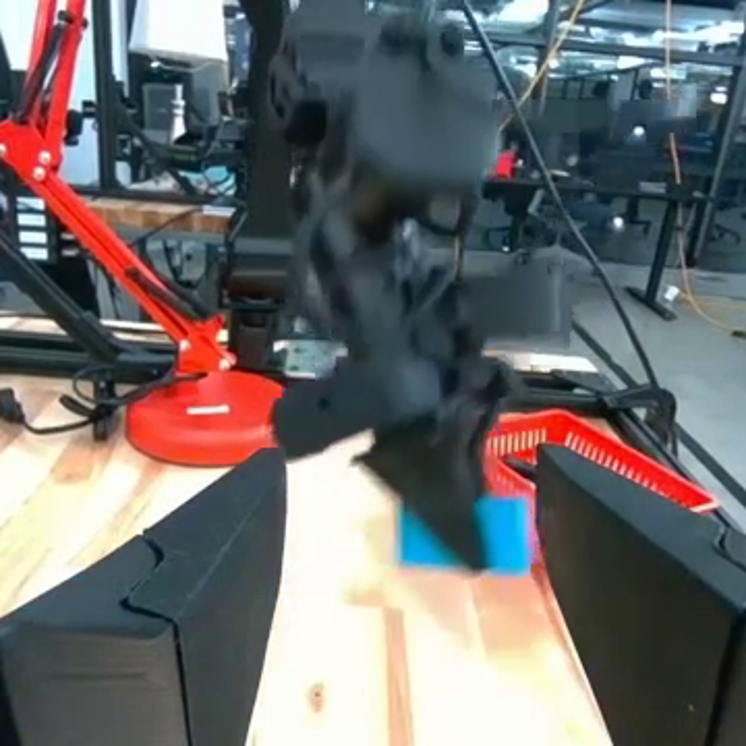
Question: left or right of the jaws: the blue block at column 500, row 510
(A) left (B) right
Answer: (B)

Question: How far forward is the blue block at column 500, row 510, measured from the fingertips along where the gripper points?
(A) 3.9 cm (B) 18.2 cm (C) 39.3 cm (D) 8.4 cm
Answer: (B)

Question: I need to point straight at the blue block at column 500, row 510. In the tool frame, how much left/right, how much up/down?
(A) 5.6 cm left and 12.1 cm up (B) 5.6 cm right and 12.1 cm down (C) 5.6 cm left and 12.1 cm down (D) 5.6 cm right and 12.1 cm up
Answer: (B)

